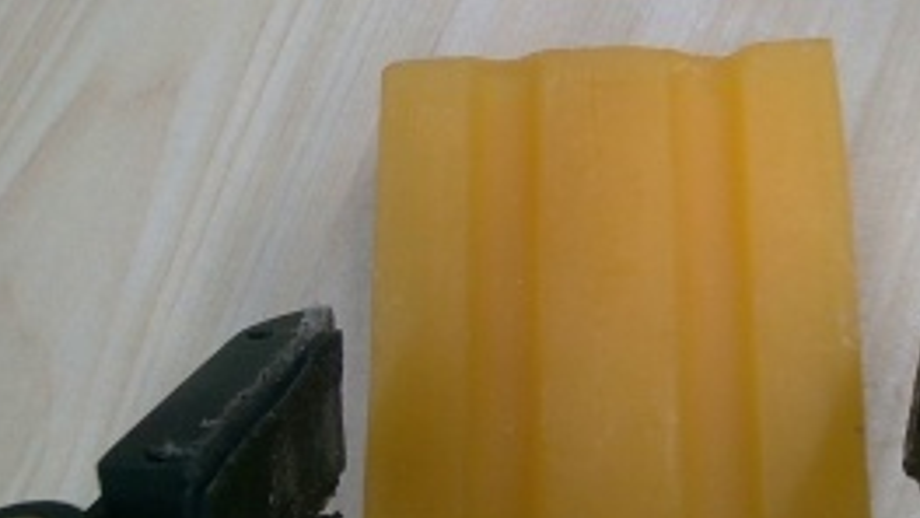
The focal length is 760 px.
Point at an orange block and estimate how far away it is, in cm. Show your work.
Position in the image: (613, 393)
Edge pixels: (372, 381), (862, 381)
Size in pixels = 862 − 372 = 490 px
Actual size ≈ 6.9 cm
Depth = focal length × actual size ÷ size in pixels = 760 × 6.9 ÷ 490 = 10.7 cm
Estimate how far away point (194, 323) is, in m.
0.149
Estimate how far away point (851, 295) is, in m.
0.107
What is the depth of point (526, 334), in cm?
11.0
